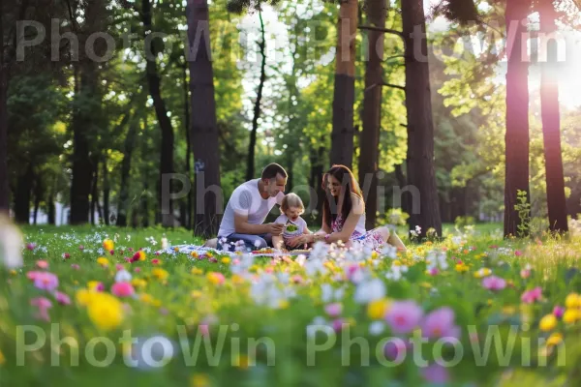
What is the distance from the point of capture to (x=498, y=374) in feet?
7.76

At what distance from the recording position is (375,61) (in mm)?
18719

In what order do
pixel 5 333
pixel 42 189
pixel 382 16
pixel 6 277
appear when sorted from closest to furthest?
pixel 5 333 < pixel 6 277 < pixel 382 16 < pixel 42 189

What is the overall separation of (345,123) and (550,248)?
25.1ft

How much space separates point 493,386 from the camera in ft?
7.03

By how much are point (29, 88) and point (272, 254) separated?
21.5 meters

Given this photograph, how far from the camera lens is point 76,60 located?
38.7ft

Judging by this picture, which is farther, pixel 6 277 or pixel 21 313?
pixel 6 277

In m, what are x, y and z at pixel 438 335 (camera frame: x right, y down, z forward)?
(0.50, 0.48, 2.35)

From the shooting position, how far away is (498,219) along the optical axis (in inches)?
2554

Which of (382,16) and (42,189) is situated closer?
(382,16)

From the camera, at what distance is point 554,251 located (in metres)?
6.57

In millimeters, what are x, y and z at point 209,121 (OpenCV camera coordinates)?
(-1587, -1416, 13586)

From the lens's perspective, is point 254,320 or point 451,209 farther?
point 451,209

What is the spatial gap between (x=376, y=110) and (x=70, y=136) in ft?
55.4

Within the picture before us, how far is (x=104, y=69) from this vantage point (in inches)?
817

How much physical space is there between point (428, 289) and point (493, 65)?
589 inches

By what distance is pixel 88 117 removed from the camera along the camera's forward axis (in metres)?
27.5

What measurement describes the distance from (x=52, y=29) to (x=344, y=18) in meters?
6.08

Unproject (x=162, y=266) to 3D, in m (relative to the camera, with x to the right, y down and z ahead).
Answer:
(-1.01, 0.58, 5.46)

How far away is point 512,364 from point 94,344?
5.00ft

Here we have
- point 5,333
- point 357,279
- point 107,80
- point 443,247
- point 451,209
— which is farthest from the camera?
point 451,209

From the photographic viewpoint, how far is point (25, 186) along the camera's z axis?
32969 mm
